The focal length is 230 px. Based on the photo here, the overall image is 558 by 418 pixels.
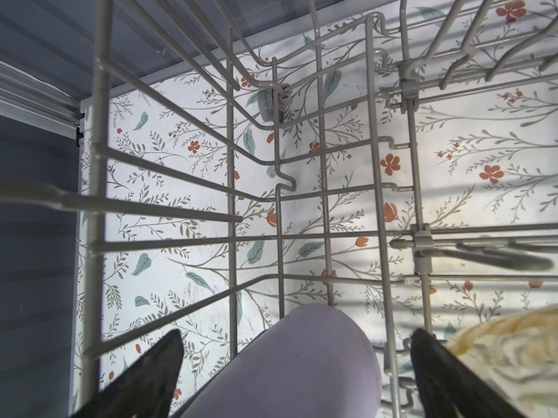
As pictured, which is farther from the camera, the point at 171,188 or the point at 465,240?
the point at 171,188

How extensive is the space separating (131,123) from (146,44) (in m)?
0.093

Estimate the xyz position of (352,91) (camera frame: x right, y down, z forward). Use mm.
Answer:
(70, -104, 216)

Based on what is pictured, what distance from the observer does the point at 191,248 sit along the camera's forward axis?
0.266 m

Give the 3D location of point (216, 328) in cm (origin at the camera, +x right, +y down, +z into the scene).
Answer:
(-6.3, 11.4, 24.5)

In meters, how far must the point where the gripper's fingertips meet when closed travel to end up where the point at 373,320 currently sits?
0.126

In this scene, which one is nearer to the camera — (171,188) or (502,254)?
(502,254)

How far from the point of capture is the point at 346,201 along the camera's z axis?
0.209 metres

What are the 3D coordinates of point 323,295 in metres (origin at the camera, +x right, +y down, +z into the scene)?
(0.040, 0.073, 0.208)

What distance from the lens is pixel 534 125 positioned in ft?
0.531

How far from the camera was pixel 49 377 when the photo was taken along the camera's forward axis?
13.94 inches

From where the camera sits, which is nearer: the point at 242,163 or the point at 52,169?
the point at 242,163

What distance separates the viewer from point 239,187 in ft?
0.823

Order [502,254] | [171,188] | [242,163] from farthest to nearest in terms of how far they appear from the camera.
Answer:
[171,188] > [242,163] > [502,254]

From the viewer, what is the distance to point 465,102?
18.0cm

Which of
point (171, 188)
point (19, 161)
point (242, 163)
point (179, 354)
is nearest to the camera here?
point (179, 354)

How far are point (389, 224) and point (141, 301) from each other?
0.282 metres

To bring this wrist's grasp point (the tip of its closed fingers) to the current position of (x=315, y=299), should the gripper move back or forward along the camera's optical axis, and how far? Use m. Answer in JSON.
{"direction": "forward", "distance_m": 0.116}

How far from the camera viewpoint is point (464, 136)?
17.8cm

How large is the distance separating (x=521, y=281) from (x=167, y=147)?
357mm

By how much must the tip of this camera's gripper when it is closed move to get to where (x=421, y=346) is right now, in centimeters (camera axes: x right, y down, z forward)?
(4.6, -0.2, -1.2)

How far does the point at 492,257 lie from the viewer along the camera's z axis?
0.537ft

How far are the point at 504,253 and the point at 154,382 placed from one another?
0.736 feet

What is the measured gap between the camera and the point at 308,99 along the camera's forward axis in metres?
0.232

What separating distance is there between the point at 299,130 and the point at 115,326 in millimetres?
303

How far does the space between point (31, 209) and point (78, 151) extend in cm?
11.4

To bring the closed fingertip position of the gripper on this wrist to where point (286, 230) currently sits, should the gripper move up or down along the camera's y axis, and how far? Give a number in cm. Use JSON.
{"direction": "up", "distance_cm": 3.0}
